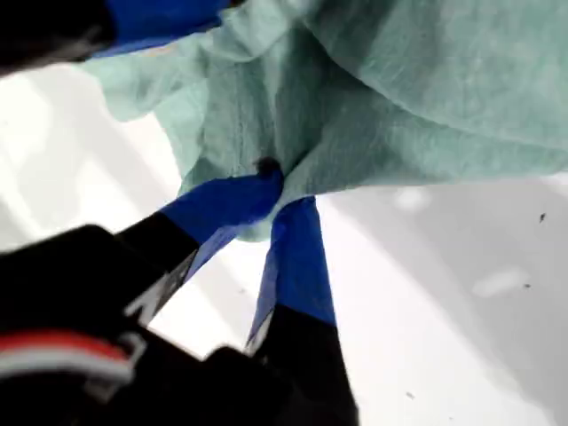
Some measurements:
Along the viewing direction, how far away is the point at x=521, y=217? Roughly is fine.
Around 6 in
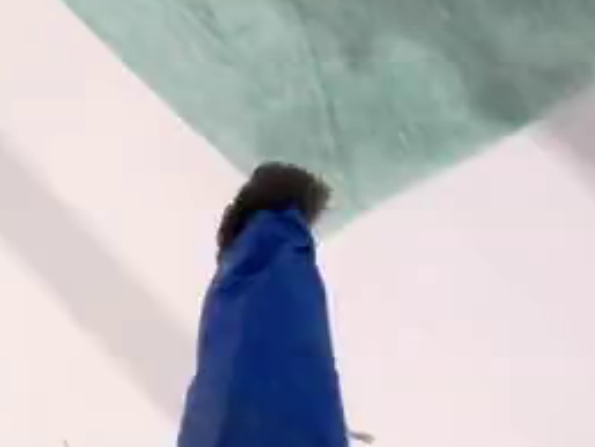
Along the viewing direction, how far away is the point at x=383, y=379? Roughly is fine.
Around 11 in
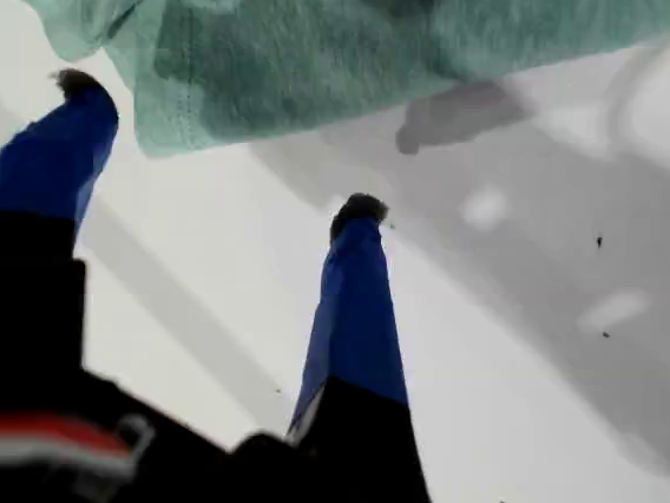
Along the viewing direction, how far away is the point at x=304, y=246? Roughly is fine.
Around 8 in
